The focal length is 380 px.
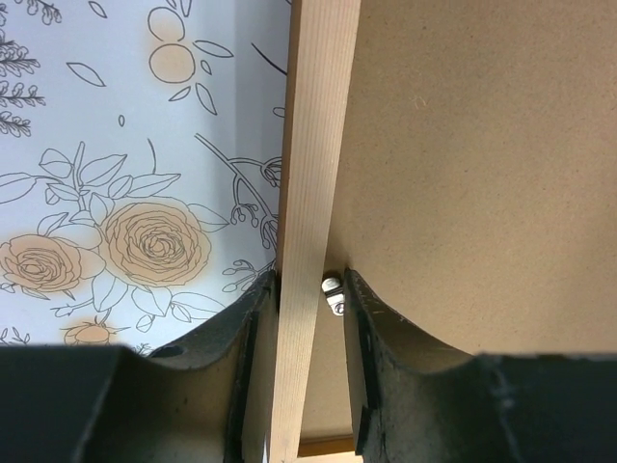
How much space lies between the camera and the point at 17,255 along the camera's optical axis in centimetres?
13.3

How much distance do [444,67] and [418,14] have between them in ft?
0.06

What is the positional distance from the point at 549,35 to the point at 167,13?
11.8cm

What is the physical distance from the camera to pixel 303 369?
16.3 cm

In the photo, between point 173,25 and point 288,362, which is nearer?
point 173,25

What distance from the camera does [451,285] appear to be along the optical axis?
0.17 meters

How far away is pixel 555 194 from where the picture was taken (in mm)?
151

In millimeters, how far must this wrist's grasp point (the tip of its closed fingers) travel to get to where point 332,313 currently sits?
25

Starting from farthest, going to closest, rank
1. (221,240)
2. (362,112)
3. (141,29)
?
(221,240) → (362,112) → (141,29)

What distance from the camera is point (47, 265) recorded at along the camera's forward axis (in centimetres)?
13.7

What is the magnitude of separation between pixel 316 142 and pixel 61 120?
7.7cm

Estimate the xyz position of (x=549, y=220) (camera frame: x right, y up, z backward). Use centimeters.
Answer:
(9.9, 0.5, -15.7)

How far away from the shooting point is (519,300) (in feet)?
0.58

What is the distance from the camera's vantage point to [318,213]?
0.13m

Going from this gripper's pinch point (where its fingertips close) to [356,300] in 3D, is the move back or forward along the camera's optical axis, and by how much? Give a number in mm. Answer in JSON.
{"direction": "back", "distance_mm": 37}

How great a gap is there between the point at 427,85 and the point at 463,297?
0.10m

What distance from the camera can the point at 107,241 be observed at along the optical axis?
0.14m

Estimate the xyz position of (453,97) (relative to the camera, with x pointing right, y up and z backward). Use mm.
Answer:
(47, 45, -126)

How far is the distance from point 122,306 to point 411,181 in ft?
0.41

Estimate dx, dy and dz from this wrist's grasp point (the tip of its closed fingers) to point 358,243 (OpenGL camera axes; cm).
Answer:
(1.9, 1.5, 0.0)

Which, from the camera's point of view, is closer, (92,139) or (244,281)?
(92,139)

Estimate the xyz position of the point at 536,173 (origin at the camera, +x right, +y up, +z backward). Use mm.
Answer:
(86, 23, -145)

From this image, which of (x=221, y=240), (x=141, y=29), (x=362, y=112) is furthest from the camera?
(x=221, y=240)

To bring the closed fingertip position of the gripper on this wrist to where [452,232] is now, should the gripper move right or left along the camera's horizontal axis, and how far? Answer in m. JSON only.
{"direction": "right", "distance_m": 0.058}

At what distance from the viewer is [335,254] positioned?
0.493ft

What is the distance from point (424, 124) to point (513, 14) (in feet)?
0.14
